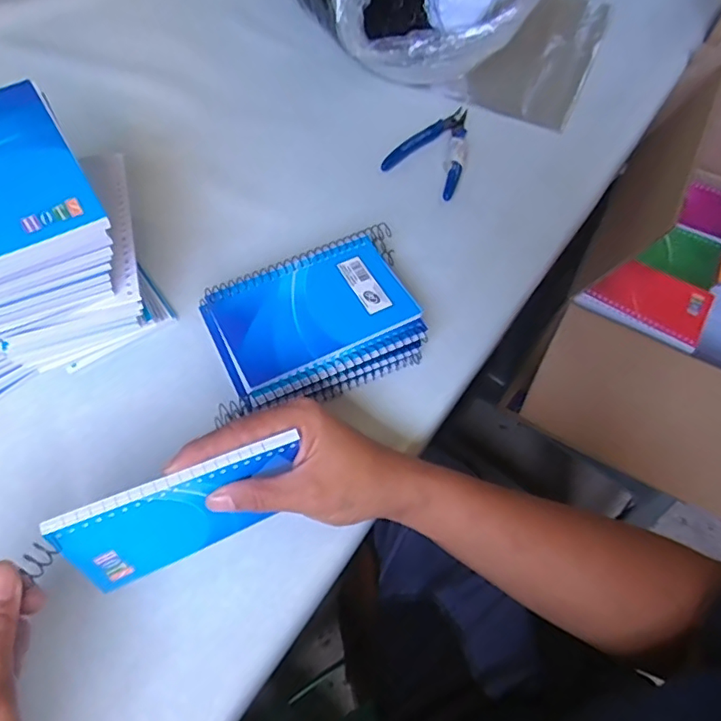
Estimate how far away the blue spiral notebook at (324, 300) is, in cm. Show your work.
Edges: (216, 347), (393, 269)
Physical size parallel to the image plane ~ 13.7 cm
Size in the image = sqrt((393 - 216)**2 + (347 - 269)**2) = 193 px
Focal length ~ 550 px
Distance = focal length * physical size / size in the image = 550 * 13.7 / 193 = 39.0 cm
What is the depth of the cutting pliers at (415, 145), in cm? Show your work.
Edges: (381, 169), (467, 111)
Physical size parallel to the image plane ~ 9.7 cm
Size in the image = sqrt((467 - 381)**2 + (169 - 111)**2) = 104 px
Distance = focal length * physical size / size in the image = 550 * 9.7 / 104 = 51.3 cm
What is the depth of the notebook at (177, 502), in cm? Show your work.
Edges: (44, 540), (299, 444)
Physical size parallel to the image plane ~ 15.1 cm
Size in the image = sqrt((299 - 44)**2 + (540 - 444)**2) = 272 px
Distance = focal length * physical size / size in the image = 550 * 15.1 / 272 = 30.5 cm
